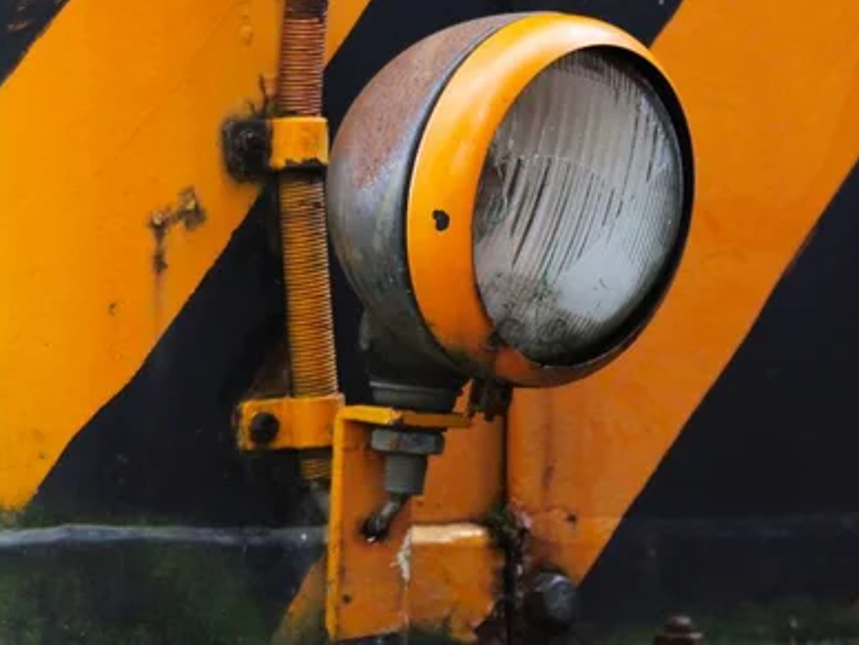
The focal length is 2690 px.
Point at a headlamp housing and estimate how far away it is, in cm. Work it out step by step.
Location: (510, 200)
Edges: (386, 400), (616, 32)
Size in pixels = sqrt((616 - 386)^2 + (400 - 32)^2) = 434 px
Physical size: about 23.8 cm
Distance = focal length * physical size / size in pixels = 2690 * 23.8 / 434 = 147.5 cm
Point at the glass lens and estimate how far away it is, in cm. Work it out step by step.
Location: (576, 207)
Edges: (541, 362), (609, 56)
Size in pixels = sqrt((609 - 541)^2 + (362 - 56)^2) = 313 px
Physical size: about 17.3 cm
Distance = focal length * physical size / size in pixels = 2690 * 17.3 / 313 = 148.7 cm
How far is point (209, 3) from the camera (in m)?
1.66
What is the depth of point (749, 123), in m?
1.83
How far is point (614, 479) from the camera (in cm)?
178.5
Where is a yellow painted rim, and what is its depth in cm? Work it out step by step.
Location: (463, 173)
Edges: (450, 351), (521, 18)
Size in pixels = sqrt((521 - 450)^2 + (351 - 18)^2) = 340 px
Physical size: about 18.2 cm
Distance = focal length * physical size / size in pixels = 2690 * 18.2 / 340 = 144.0 cm
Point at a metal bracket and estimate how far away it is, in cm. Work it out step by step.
Location: (322, 422)
Edges: (235, 424), (468, 415)
Size in pixels = sqrt((468 - 235)^2 + (424 - 415)^2) = 233 px
Physical size: about 14.3 cm
Distance = focal length * physical size / size in pixels = 2690 * 14.3 / 233 = 165.1 cm
